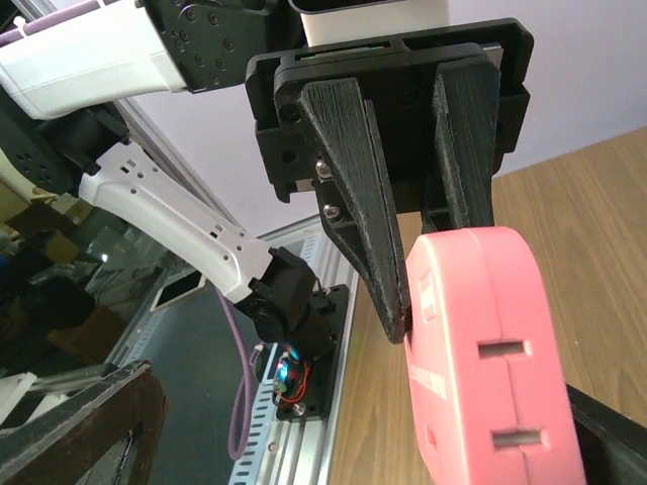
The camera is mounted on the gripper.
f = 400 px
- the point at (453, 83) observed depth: 11.9 cm
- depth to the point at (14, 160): 35.7 cm
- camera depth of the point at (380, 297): 10.5 cm
